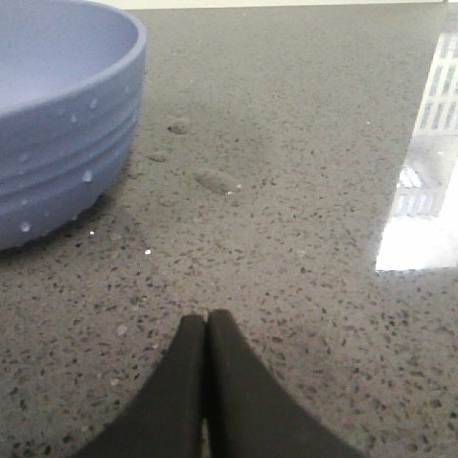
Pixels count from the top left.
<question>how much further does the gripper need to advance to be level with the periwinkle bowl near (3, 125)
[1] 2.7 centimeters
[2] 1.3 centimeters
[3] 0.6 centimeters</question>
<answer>1</answer>
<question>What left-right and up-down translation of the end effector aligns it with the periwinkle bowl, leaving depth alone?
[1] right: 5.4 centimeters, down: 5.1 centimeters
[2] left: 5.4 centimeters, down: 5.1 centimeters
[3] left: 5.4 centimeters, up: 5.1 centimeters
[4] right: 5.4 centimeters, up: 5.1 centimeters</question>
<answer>3</answer>
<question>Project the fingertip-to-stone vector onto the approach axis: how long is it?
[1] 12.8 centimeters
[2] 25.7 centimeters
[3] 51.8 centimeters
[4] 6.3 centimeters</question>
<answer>1</answer>
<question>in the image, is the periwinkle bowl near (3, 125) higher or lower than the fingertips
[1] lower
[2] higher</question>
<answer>2</answer>
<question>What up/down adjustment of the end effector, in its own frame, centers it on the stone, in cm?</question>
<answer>up: 0.7 centimeters</answer>
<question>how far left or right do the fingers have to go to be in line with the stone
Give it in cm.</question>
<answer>right: 0.6 centimeters</answer>
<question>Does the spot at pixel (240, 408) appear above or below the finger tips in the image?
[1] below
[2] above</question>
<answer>1</answer>
